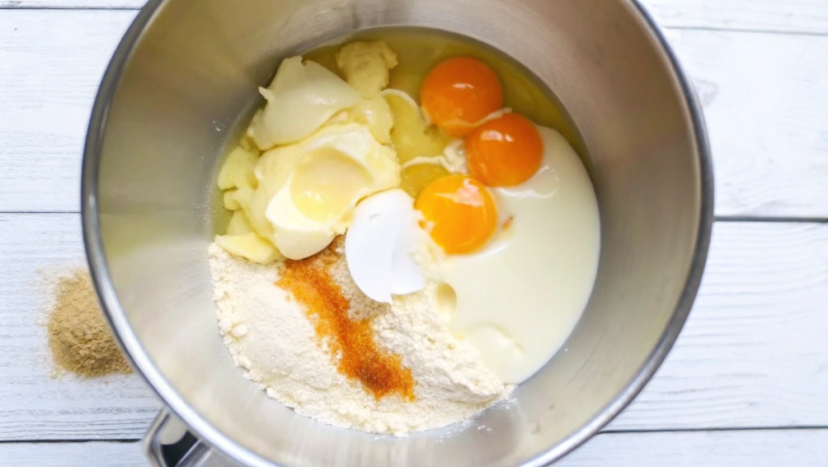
real length of the powdered ingredient at <312, 358> (cm)? Number only.
13.5

How long is the butter chunk at <248, 247>, measured along its longest visible side (cm)? Number only.
3.2

Teleop here, how wide is the raw egg at <460, 95> so I can set the jaws (cm)? Number only.
3.9

Give the 3D distance separating the orange spice powder at <344, 327> and the raw egg at <460, 95>. In cm, please. Number only.
12.4

Find the distance between the ground spice on table at <82, 330> and the powdered ingredient at <312, 358>. In cm, please. Number only.
10.9

What's the biggest dimension of the orange spice powder at <344, 327> (cm)? Number only.
8.3

